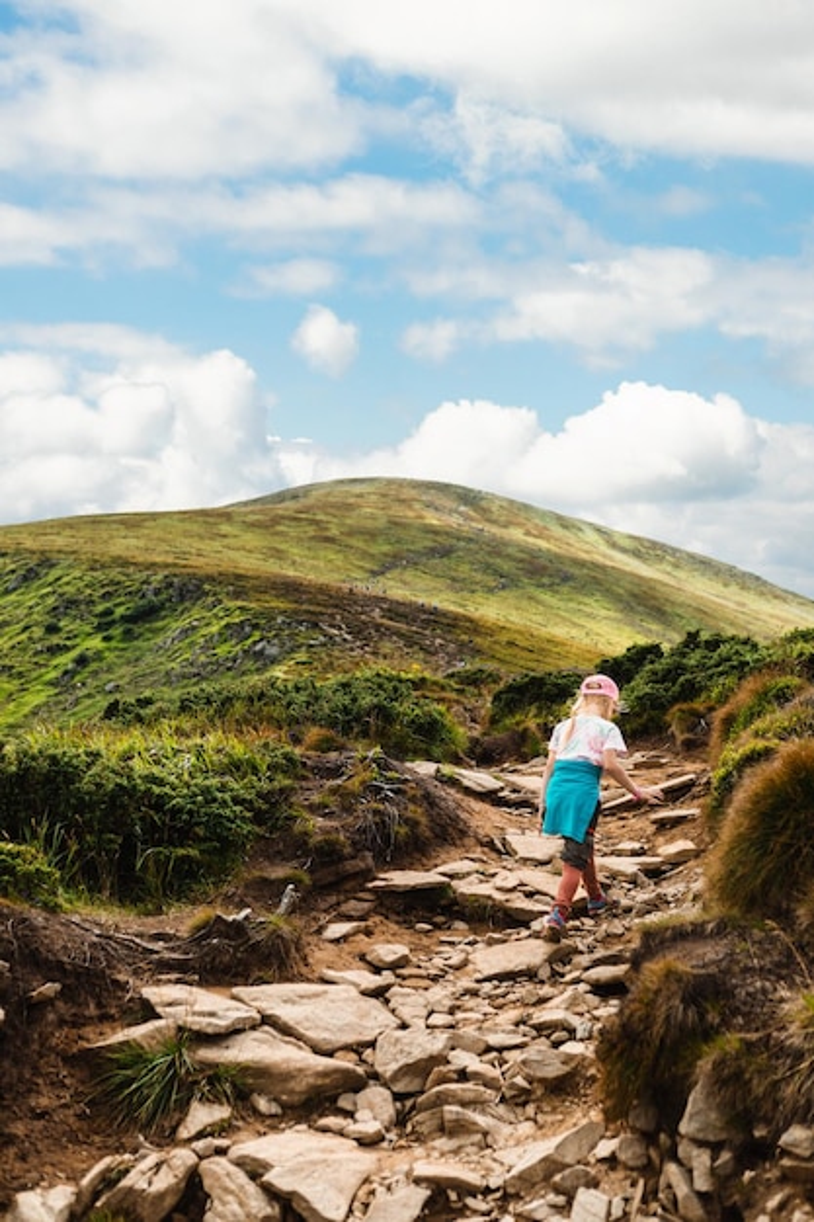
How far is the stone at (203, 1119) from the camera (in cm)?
662.9
